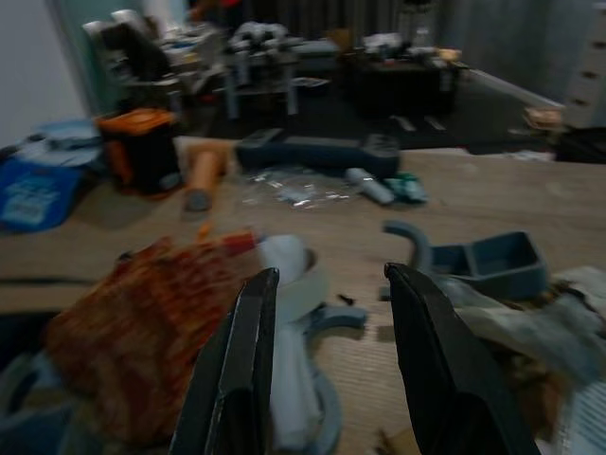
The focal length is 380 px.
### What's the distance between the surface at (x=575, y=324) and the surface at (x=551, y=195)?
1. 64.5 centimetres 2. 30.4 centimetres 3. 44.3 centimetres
2

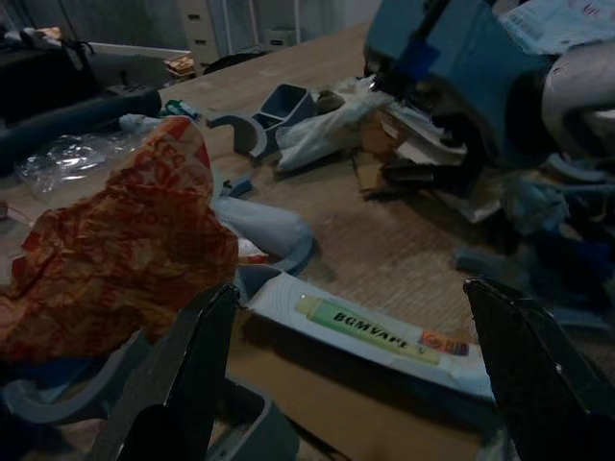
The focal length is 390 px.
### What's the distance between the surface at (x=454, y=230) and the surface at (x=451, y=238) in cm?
0.9 centimetres

